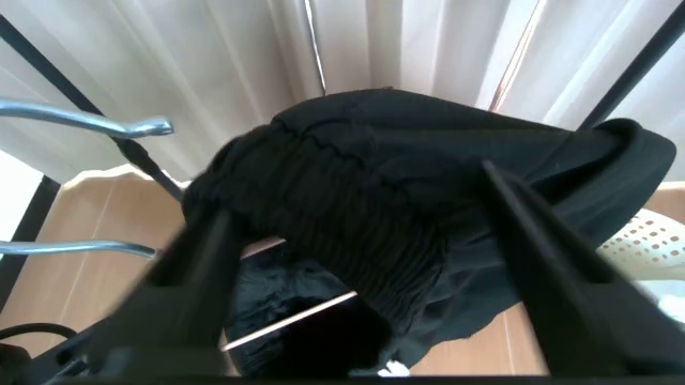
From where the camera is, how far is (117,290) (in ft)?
4.139

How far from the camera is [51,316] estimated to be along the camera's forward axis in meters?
1.224

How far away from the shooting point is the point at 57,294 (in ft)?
4.141
